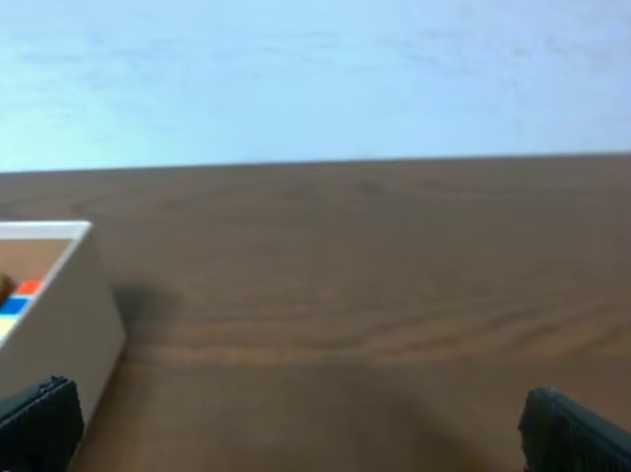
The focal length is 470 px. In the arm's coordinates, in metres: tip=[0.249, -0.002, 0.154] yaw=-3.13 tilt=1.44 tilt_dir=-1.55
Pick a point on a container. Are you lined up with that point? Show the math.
Container: at (55, 330)
Spot straight below the gripper: below the picture
Error right in the picture ≈ -0.138 m
Error up in the picture ≈ 0.128 m
Picture right, in the arm's axes = (cos(yaw), sin(yaw)) = (cos(-3.13), sin(-3.13)) = (-1.000, -0.012)
Picture up, in the arm's axes = (-sin(yaw), cos(yaw)) = (0.012, -1.000)
Move = error right × picture right + error up × picture up = -0.138 × (-1.000, -0.012) + 0.128 × (0.012, -1.000) = (0.140, -0.126) m
New position = tip + move = (0.249, -0.002) + (0.140, -0.126) = (0.389, -0.128) m
Length of the move = √(0.140² + (-0.126)²) = 0.188 m
Lined up (within 0.02 m)? 0.188 ≥ 0.02, so no
